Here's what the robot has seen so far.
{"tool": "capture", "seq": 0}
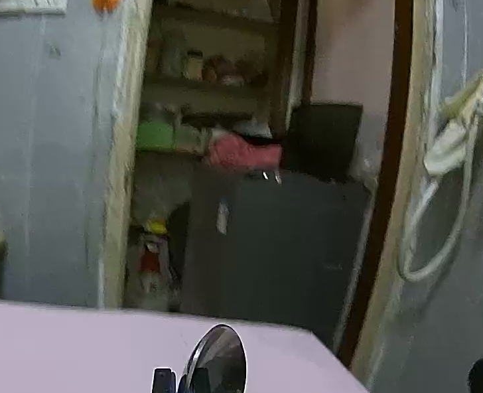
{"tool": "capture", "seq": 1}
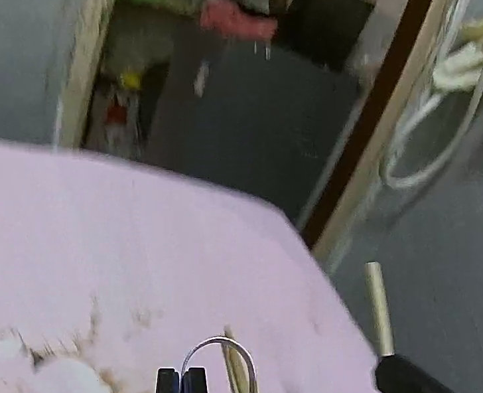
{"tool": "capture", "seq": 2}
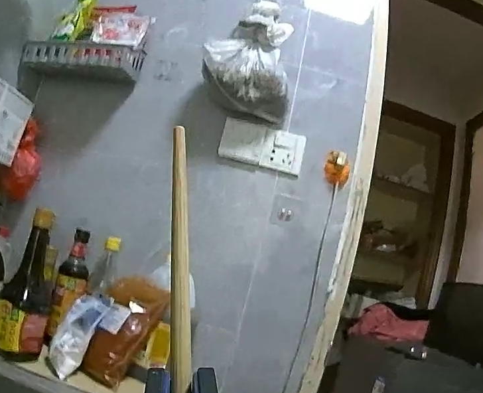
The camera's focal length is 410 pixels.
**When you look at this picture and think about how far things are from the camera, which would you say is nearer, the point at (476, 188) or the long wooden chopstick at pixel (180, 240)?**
Between the point at (476, 188) and the long wooden chopstick at pixel (180, 240), the lens is nearest to the long wooden chopstick at pixel (180, 240).

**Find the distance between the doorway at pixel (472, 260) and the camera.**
Along the camera's viewing axis, the doorway at pixel (472, 260) is 172 cm out.

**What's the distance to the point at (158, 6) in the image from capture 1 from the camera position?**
In camera coordinates, the point at (158, 6) in the image from capture 1 has a depth of 178 cm.

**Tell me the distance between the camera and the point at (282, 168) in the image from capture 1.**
From where the picture was taken, the point at (282, 168) in the image from capture 1 is about 136 cm away.

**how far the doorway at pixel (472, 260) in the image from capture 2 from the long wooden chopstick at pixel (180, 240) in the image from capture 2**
A straight line from the doorway at pixel (472, 260) in the image from capture 2 to the long wooden chopstick at pixel (180, 240) in the image from capture 2 would be 196 cm long.

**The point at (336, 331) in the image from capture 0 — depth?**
The point at (336, 331) in the image from capture 0 sits 145 cm from the camera.

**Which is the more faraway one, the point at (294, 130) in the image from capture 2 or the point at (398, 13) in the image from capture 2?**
Between the point at (398, 13) in the image from capture 2 and the point at (294, 130) in the image from capture 2, the one that lies farther from the camera is the point at (398, 13) in the image from capture 2.

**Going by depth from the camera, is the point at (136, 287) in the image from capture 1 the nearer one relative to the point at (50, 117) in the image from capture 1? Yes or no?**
yes

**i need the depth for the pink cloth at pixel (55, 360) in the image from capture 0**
The camera is separated from the pink cloth at pixel (55, 360) in the image from capture 0 by 34 cm.

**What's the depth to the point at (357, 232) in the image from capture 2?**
The z-distance from the camera to the point at (357, 232) in the image from capture 2 is 85 cm.

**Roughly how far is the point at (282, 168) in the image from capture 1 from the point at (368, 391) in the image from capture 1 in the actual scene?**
As the crow flies, the point at (282, 168) in the image from capture 1 to the point at (368, 391) in the image from capture 1 is 112 cm.

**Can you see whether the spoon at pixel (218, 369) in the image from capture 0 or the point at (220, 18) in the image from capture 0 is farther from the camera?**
Measured from the camera, the farther of the spoon at pixel (218, 369) in the image from capture 0 and the point at (220, 18) in the image from capture 0 is the point at (220, 18) in the image from capture 0.

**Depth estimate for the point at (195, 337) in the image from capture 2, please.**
The range from the camera to the point at (195, 337) in the image from capture 2 is 78 cm.

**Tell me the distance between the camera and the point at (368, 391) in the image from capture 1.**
Measured from the camera, the point at (368, 391) in the image from capture 1 is 27 cm away.

